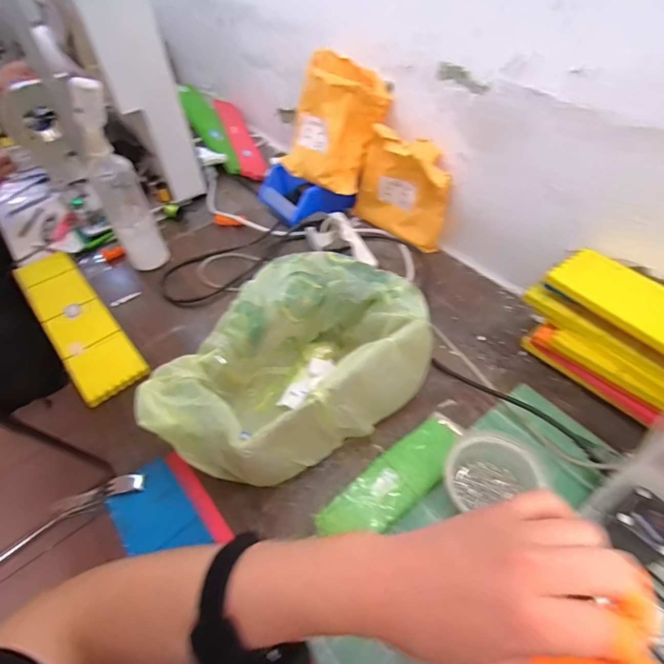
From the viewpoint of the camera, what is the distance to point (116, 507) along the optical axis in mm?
425

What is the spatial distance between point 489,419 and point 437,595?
0.313 m

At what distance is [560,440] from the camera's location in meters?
0.463

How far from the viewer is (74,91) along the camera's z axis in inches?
20.68

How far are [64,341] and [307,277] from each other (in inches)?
15.68

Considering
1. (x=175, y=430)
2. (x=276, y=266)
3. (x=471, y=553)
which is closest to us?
(x=471, y=553)

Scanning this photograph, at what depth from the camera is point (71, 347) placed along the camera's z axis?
0.600m

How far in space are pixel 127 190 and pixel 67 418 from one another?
1.042m

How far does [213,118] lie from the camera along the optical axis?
1000 millimetres

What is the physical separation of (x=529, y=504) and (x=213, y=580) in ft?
0.688

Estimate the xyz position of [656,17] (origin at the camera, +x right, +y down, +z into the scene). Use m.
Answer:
(0.295, -0.286, 0.367)

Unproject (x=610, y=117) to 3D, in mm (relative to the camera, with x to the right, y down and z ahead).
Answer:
(298, -229, 430)

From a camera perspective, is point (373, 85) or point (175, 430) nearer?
point (175, 430)

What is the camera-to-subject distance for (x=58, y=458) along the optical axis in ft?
4.598

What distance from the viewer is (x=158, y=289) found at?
2.255 feet

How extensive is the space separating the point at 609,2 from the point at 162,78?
0.658 metres

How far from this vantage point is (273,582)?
256mm

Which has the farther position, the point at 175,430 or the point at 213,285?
the point at 213,285

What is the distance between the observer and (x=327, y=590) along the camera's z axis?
0.244m

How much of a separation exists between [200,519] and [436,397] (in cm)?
31.1

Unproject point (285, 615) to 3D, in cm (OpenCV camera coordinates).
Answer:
(-2.9, 17.5, 24.9)

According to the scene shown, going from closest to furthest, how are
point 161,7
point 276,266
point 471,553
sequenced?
point 471,553 → point 276,266 → point 161,7

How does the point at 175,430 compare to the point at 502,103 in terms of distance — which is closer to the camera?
the point at 175,430
